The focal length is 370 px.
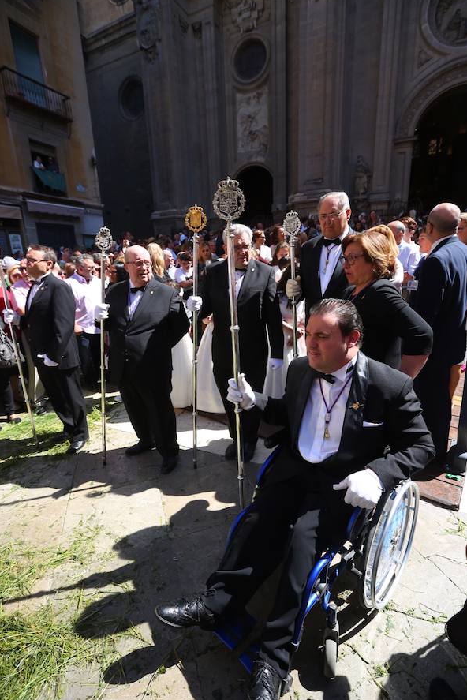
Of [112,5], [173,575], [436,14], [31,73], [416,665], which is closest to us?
[416,665]

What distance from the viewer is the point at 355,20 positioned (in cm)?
1372

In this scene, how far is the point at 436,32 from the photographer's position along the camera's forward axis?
1303cm

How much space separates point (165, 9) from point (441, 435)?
2023cm

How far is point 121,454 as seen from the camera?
4.10 metres

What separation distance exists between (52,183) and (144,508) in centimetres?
1727

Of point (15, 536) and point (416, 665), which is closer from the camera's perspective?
point (416, 665)

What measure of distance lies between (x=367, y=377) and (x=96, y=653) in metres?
2.13

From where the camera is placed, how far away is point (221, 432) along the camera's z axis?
177 inches

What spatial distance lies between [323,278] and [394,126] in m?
14.4

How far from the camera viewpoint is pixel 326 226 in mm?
3081

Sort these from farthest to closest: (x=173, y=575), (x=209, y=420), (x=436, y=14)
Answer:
1. (x=436, y=14)
2. (x=209, y=420)
3. (x=173, y=575)

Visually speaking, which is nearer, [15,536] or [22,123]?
[15,536]

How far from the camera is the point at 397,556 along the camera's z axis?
2243 mm

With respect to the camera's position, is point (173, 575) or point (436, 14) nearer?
point (173, 575)

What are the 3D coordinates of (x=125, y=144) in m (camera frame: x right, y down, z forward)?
(-6.19, -11.79, 21.37)

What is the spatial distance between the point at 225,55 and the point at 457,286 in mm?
19585

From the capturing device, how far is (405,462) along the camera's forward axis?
190 centimetres

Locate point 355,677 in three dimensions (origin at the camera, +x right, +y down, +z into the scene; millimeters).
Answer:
(617, 1657, 1878)

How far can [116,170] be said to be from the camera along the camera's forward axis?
72.5ft

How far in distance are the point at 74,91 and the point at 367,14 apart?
12.9 meters

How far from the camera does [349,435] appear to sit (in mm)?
2010

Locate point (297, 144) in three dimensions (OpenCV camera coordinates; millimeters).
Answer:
(2721, -8831, 15932)
